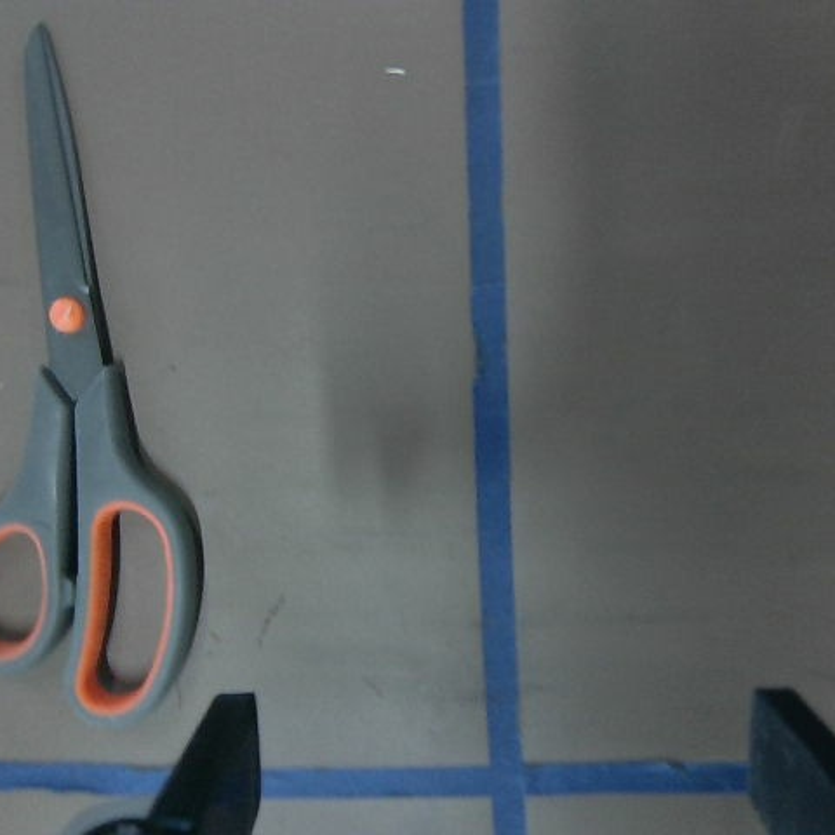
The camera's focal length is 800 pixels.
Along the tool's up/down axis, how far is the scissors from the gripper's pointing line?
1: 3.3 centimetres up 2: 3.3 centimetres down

1

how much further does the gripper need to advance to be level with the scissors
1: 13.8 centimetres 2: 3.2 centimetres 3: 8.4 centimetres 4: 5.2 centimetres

3

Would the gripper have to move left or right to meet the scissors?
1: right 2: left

2

